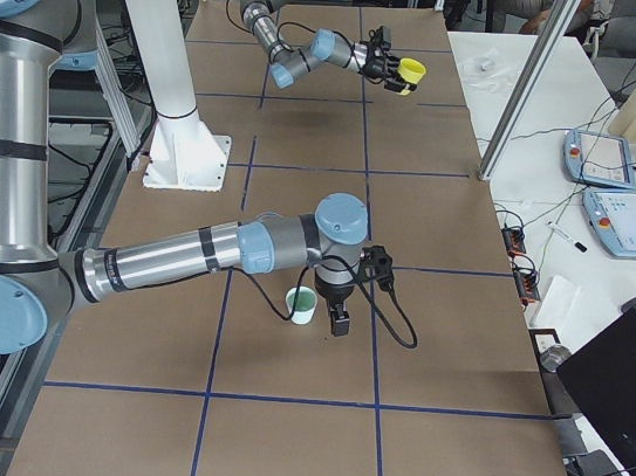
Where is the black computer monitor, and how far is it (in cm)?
(616, 383), 82.9 cm
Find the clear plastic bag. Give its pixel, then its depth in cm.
(487, 71), 195.3 cm
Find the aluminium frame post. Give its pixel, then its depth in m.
(559, 22), 1.012 m
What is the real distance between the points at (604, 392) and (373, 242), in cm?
66.1
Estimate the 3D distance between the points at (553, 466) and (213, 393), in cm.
76.7
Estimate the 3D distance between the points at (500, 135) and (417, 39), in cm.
97.7
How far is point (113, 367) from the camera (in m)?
1.06
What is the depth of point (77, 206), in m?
2.37
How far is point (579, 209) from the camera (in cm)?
150.5
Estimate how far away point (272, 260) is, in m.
0.63
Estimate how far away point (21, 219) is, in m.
0.57
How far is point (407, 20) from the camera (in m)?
2.09
